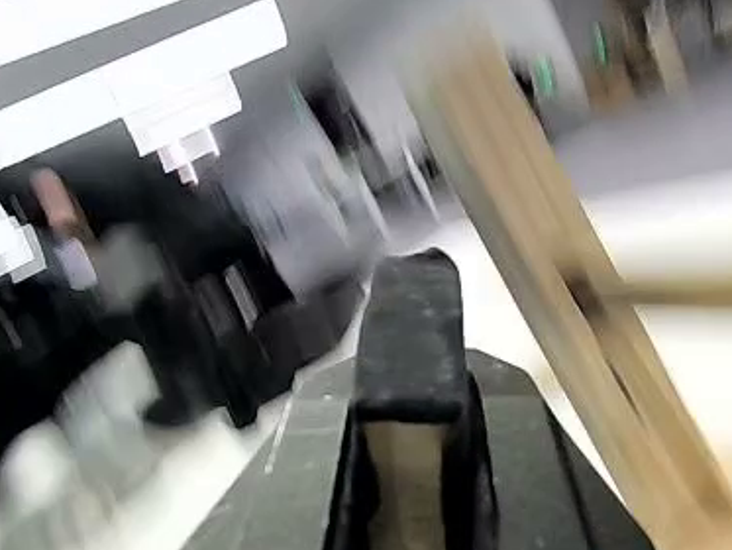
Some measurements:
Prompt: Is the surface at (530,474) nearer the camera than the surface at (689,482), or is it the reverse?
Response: Looks like the surface at (530,474).

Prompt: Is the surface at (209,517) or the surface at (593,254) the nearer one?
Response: The surface at (209,517) is closer.

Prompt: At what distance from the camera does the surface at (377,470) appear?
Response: The surface at (377,470) sits about 68 mm away.

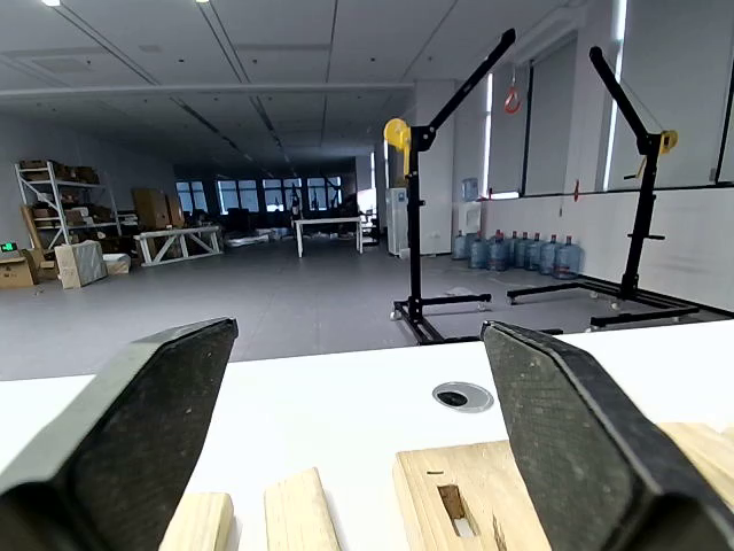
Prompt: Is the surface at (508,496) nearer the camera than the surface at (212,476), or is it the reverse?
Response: Looks like the surface at (508,496).

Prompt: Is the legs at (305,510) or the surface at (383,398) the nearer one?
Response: The legs at (305,510) is closer.

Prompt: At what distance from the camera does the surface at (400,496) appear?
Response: The surface at (400,496) sits about 219 mm away.

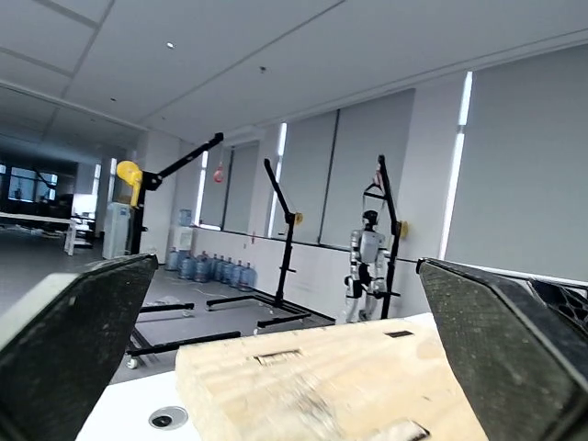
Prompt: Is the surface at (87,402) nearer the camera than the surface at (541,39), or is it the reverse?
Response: Looks like the surface at (87,402).

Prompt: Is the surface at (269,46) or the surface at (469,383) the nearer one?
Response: The surface at (469,383) is closer.

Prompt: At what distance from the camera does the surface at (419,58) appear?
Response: The surface at (419,58) sits about 2381 mm away.

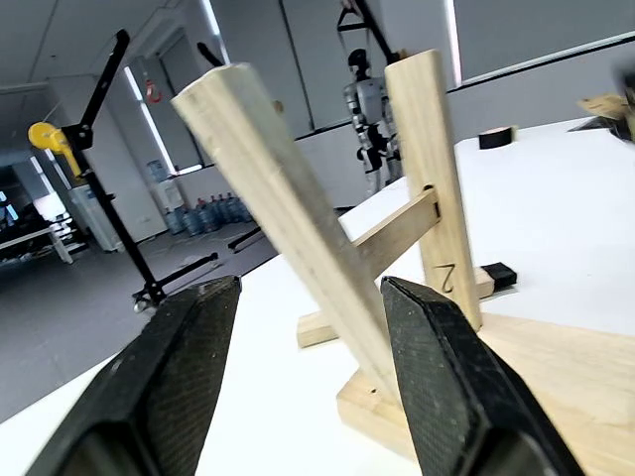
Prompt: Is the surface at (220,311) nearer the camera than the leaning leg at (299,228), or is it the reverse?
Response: Looks like the surface at (220,311).

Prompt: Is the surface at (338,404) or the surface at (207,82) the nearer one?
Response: The surface at (207,82) is closer.

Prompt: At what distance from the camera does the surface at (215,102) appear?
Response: The surface at (215,102) sits about 109 mm away.

